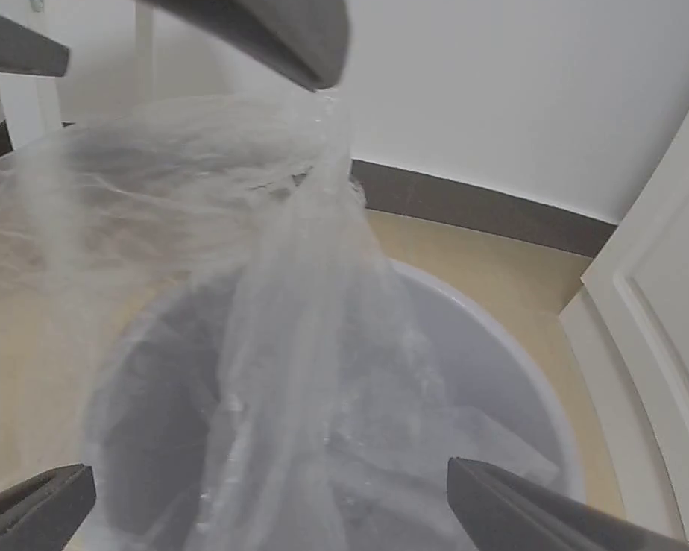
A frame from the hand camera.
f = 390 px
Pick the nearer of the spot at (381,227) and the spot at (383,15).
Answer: The spot at (383,15).
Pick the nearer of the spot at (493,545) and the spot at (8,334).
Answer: The spot at (493,545).
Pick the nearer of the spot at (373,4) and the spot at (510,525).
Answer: The spot at (510,525).
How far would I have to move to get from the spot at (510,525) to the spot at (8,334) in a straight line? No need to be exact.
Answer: 51 cm.
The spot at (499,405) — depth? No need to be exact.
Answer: 21 cm.
